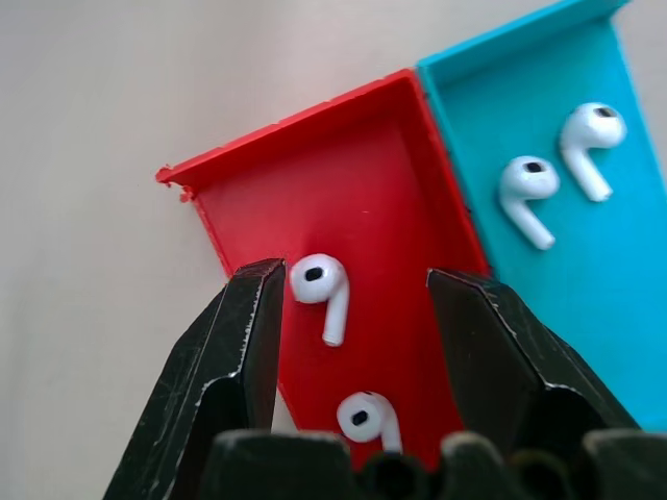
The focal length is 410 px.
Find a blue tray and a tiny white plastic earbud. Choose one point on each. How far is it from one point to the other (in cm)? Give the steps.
Blue tray: pixel (503, 91), depth: about 12.1 cm
Tiny white plastic earbud: pixel (528, 177), depth: about 11.5 cm
Offset in the image plane: about 2.7 cm
Depth offset = 12.1 - 11.5 = 0.6 cm
Distance = sqrt(offset in the image plane^2 + depth offset^2) = sqrt(2.7^2 + 0.6^2) = 2.8 cm
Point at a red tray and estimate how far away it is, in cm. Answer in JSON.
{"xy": [348, 181], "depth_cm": 12.7}
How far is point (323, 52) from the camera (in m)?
0.127
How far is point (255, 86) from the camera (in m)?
0.128
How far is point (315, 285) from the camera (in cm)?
11.8
